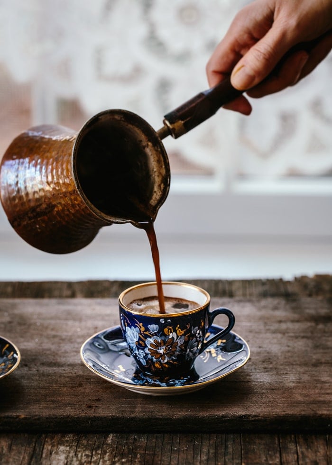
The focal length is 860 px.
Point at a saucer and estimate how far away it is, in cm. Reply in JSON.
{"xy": [132, 378], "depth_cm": 58.4}
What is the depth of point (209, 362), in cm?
60.9
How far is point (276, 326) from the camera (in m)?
0.688
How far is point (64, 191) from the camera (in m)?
0.573
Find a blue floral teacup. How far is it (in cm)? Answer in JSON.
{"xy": [169, 328], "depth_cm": 57.3}
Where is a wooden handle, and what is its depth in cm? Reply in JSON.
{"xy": [213, 100], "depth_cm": 69.8}
